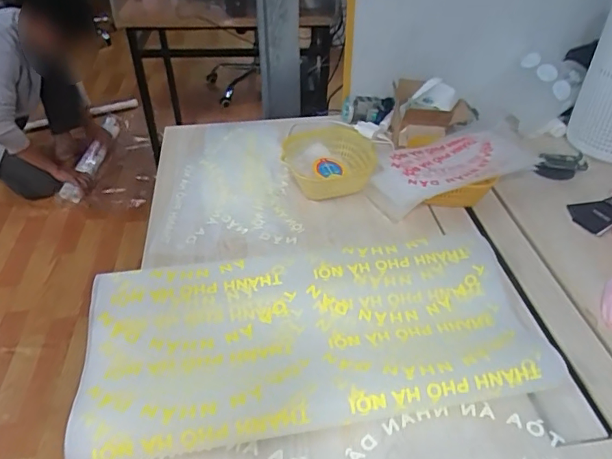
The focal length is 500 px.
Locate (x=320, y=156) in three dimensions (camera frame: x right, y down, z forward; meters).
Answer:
(0.030, -0.150, 1.037)

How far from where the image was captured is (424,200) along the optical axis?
91.3 cm

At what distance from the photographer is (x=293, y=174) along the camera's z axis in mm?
1002

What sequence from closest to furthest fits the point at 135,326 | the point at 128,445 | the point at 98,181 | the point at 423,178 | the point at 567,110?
the point at 128,445
the point at 135,326
the point at 423,178
the point at 567,110
the point at 98,181

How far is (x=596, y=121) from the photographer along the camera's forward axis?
117.1cm

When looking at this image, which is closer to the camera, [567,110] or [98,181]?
[567,110]

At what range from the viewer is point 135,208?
2.159 meters

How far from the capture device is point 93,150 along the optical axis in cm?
248.8

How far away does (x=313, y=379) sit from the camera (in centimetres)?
61.9

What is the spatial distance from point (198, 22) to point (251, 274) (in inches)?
59.01

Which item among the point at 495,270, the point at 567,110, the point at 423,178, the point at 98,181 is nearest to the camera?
the point at 495,270

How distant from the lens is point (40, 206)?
7.484ft

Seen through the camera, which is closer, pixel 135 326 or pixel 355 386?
pixel 355 386

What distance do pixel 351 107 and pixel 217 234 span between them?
51.6 centimetres

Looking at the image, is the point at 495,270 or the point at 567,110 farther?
the point at 567,110

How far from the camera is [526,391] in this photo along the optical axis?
2.099 ft

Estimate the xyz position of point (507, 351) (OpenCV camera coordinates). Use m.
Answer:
(0.260, 0.158, 0.648)

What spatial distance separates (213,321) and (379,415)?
25.0 cm

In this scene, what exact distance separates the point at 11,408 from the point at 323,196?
3.997 feet

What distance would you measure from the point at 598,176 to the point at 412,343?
673 millimetres

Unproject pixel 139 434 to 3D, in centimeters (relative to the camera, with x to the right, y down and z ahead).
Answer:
(-18.3, 22.6, 55.6)

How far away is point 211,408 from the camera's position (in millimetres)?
578

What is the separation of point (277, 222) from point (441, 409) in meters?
0.435
